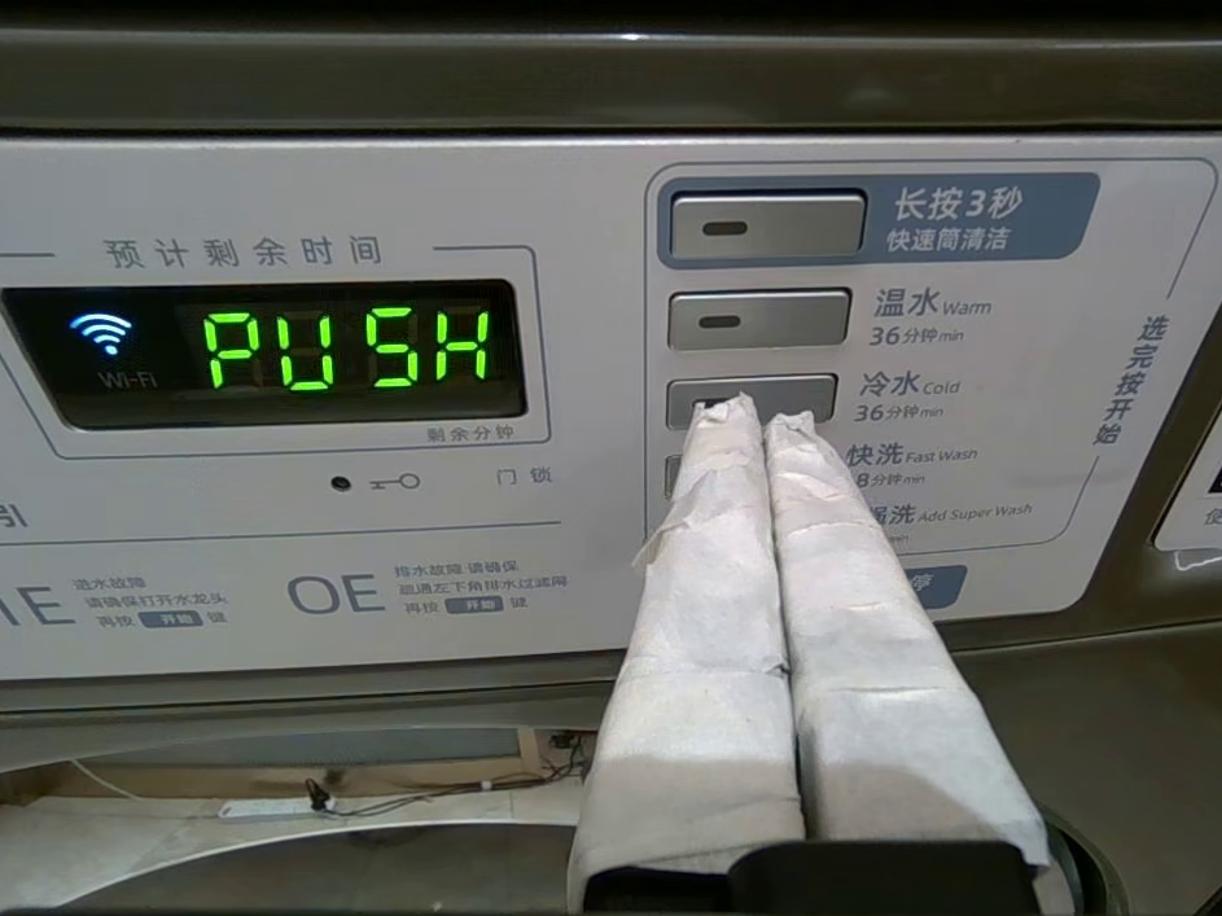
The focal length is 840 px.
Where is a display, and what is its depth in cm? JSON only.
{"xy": [357, 351], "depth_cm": 12.5}
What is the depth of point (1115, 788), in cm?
26.5
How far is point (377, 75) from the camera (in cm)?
9.7
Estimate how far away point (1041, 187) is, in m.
0.119
